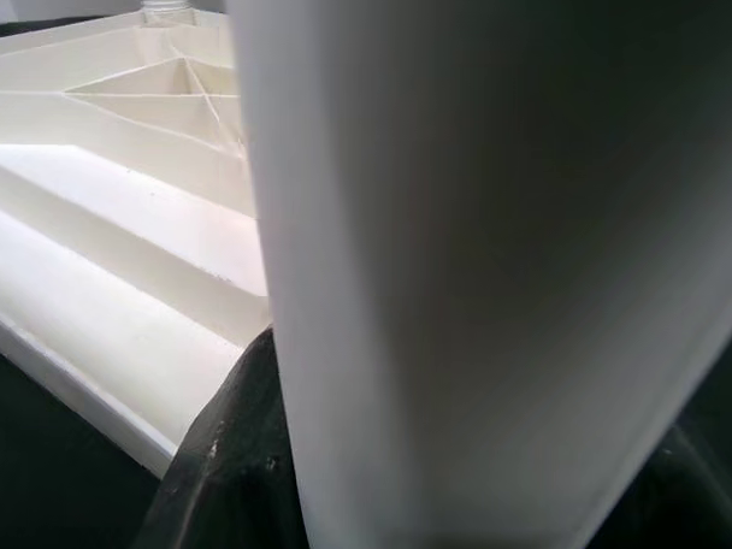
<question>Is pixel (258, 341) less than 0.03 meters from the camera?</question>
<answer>Nope.</answer>
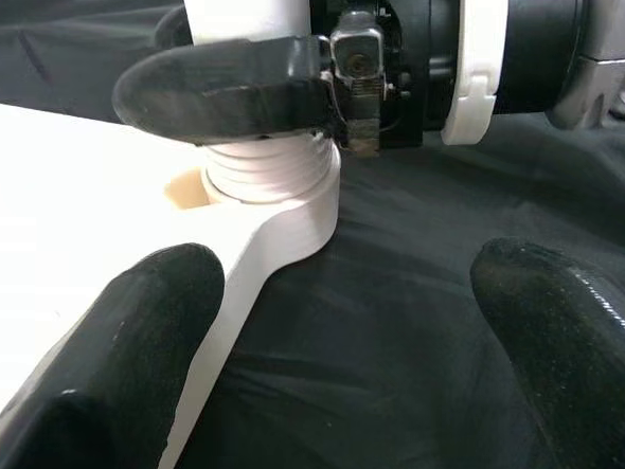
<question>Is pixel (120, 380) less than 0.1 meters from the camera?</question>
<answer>Yep.</answer>
